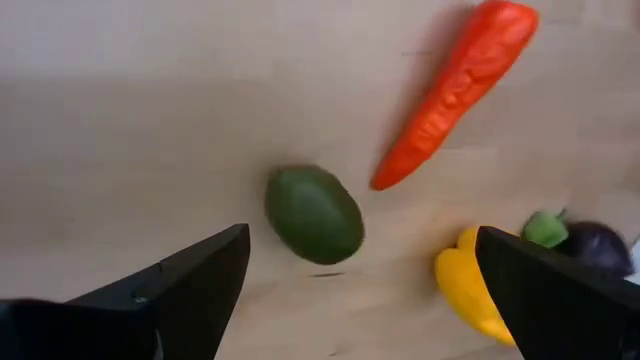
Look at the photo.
distance camera to the surface at [396, 45]: 210 millimetres.
the red carrot located at [455, 95] observed depth: 207 millimetres.
the surface at [144, 237] camera range: 204 millimetres.
the surface at [263, 307] distance from viewpoint: 254 millimetres.
measured depth of the surface at [137, 228]: 201 millimetres.
the surface at [141, 179] range from camera: 191 millimetres.
closer to viewer the surface at [568, 273] vs the surface at [322, 269]: The surface at [568, 273].
